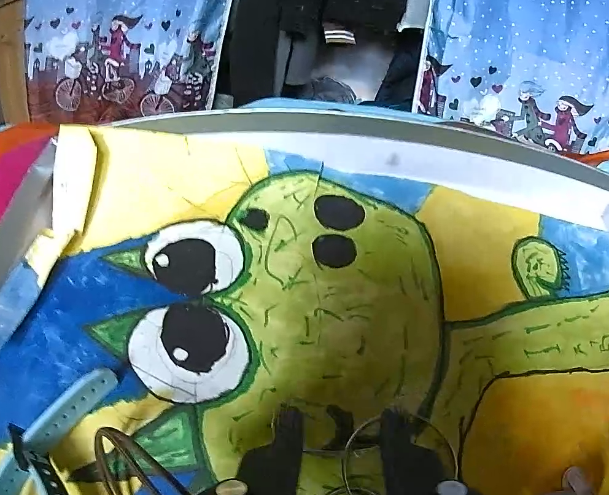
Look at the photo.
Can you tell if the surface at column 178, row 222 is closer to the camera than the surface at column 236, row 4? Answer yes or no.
yes
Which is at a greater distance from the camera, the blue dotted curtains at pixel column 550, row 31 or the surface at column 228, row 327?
the blue dotted curtains at pixel column 550, row 31
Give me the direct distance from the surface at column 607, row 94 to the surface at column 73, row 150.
approx. 94.7 cm
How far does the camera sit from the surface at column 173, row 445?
approx. 12.3 cm
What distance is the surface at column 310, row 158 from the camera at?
approx. 19.6 cm
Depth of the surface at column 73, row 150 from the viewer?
approx. 16.9 cm
